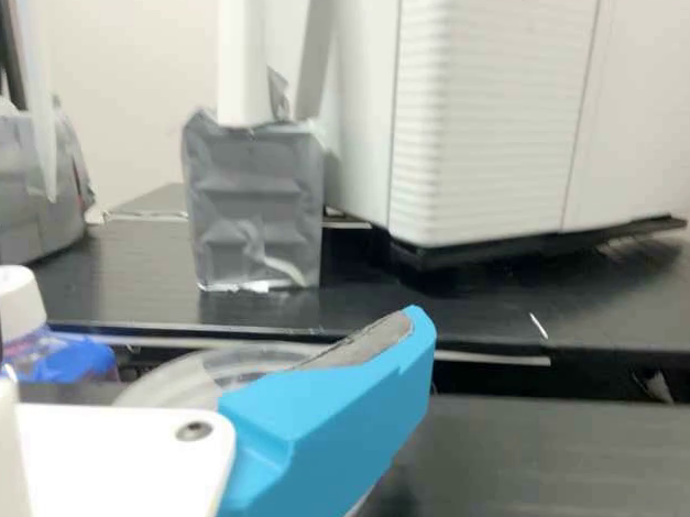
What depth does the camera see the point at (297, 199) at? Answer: 33.1 centimetres
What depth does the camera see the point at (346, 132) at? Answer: 37.1 centimetres
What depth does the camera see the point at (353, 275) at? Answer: 37.3 centimetres
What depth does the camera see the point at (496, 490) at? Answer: 16.1 centimetres
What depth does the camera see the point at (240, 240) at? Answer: 34.1 centimetres
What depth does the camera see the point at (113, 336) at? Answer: 29.5 centimetres
